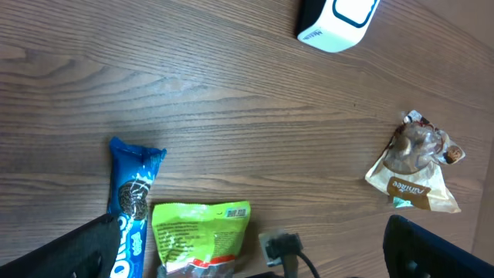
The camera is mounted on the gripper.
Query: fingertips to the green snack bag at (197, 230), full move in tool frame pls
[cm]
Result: The gripper should go 6.5 cm left, 17.7 cm down and 17.0 cm forward.
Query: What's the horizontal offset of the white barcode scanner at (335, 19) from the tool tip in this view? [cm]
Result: Should be 11.9 cm right.
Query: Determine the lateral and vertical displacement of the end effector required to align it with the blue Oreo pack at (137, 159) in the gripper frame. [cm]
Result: The in-plane displacement from the gripper axis to the blue Oreo pack at (137, 159) amounts to 12.0 cm left and 6.7 cm down.
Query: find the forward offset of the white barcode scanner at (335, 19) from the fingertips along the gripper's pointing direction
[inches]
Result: Something like 12.1 in.
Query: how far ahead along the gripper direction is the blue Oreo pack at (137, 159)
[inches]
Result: The blue Oreo pack at (137, 159): 6.5 in.
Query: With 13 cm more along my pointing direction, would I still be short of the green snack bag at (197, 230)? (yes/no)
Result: Yes.
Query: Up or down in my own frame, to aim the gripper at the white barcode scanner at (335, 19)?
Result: Go up.
